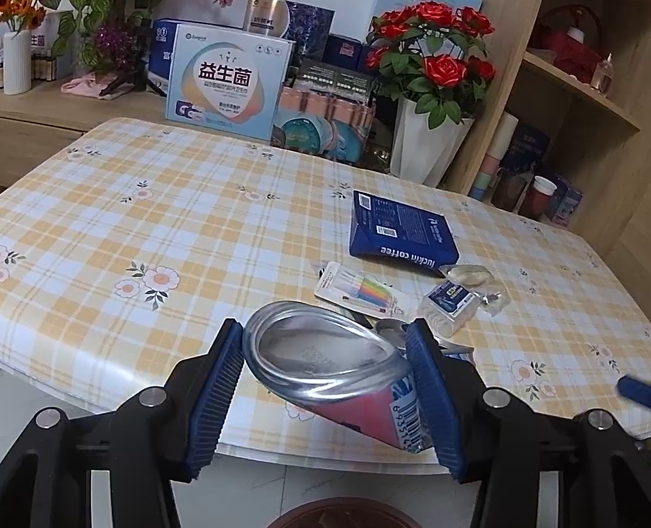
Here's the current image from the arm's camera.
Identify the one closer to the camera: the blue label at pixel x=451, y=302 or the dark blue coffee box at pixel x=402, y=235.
the blue label

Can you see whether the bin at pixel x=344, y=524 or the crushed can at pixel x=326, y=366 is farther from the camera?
the bin

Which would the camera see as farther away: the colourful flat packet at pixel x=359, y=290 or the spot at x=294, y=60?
the spot at x=294, y=60

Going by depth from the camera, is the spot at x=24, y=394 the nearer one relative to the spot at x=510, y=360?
no

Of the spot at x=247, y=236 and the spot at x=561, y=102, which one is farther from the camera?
the spot at x=561, y=102

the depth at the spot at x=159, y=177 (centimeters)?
52.1 cm

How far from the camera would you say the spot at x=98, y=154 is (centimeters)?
52.8 cm

